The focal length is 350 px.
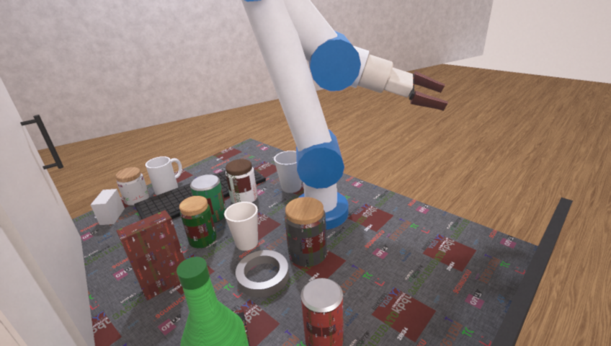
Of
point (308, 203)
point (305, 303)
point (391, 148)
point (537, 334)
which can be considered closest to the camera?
point (305, 303)

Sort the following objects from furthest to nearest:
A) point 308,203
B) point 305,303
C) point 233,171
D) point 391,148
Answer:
point 391,148
point 233,171
point 308,203
point 305,303

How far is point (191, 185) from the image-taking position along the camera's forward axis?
34.41 inches

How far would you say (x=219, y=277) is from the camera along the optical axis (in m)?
0.750

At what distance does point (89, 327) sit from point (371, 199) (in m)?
0.694

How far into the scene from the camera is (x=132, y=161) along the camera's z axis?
105.07 inches

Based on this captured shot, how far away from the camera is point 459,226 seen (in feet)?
2.771

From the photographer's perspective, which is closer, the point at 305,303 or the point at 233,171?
the point at 305,303

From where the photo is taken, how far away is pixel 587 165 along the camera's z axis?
223.0 cm

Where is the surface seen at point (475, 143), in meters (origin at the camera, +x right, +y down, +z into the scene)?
(1.253, -0.215, 2.578)

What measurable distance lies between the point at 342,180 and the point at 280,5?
555 mm

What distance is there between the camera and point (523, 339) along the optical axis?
125.2 cm

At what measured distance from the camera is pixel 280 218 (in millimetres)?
916

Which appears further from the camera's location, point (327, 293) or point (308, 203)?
point (308, 203)

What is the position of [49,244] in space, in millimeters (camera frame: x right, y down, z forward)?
(-424, 119, 579)

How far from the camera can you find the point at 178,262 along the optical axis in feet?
2.361

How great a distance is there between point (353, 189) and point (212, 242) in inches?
16.46

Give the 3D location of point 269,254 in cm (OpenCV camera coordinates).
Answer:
(-8.0, 17.8, 76.8)

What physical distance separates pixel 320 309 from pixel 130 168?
2.452 ft

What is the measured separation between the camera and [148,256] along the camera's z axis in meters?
0.670

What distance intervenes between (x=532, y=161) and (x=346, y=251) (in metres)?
2.094

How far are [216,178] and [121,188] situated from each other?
29.7 centimetres
